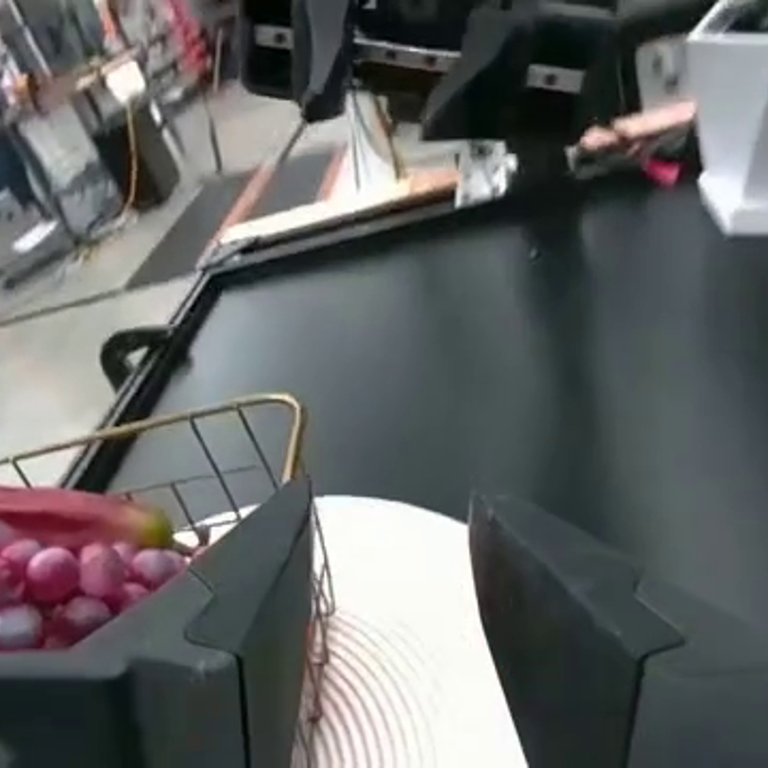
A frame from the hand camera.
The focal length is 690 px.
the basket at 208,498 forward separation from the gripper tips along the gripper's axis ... 12.8 in.
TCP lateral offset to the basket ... 3.8 in to the left.
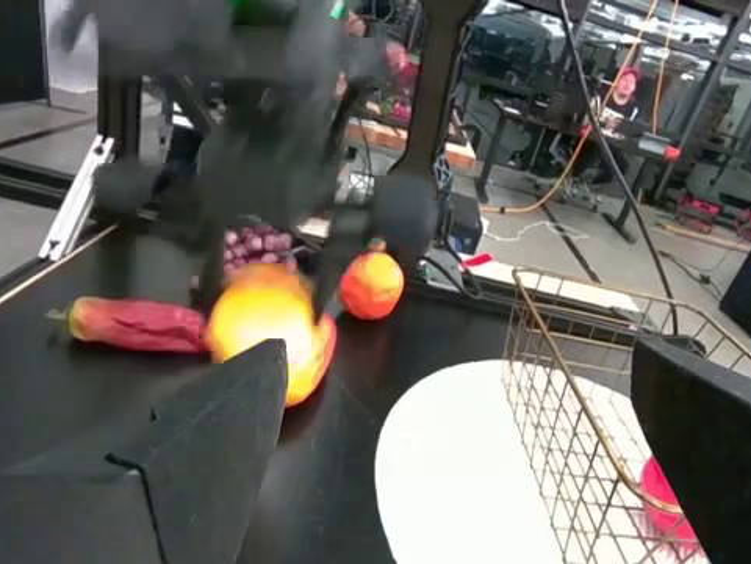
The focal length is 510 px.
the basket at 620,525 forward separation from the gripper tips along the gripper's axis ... 8.2 in.
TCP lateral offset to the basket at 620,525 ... 5.8 in to the right.
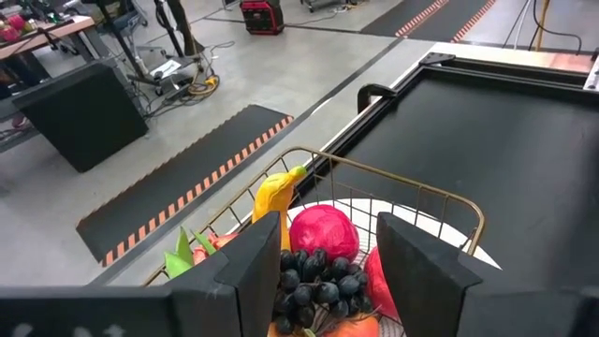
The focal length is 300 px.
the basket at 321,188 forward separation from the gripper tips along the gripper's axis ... 13.7 in.
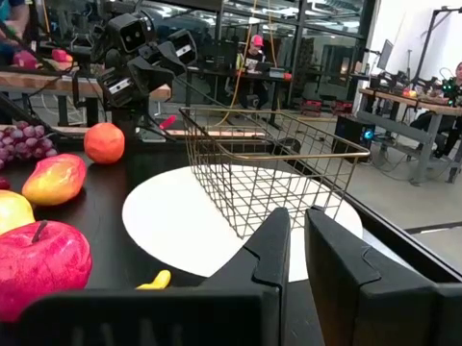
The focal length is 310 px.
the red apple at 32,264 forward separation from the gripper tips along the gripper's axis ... 4.1 in.
